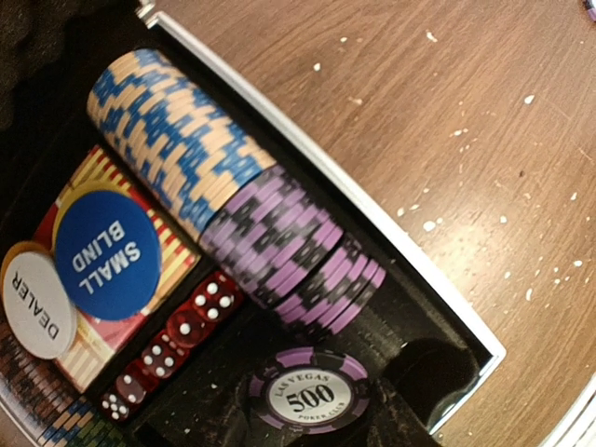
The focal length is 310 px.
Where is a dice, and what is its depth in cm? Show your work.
Pixel: (218, 297)
Edges: (201, 283), (231, 313)
Size in the image = √((231 - 201)² + (313 - 283)²) = 42 px
Actual size ≈ 1.6 cm
Distance from the camera = focal length · actual size / size in the image = 310 · 1.6 / 42 = 11.8 cm
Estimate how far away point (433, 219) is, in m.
0.137
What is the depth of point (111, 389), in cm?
11.3
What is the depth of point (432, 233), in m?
0.137
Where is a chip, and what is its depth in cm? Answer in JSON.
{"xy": [307, 390], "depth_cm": 8.9}
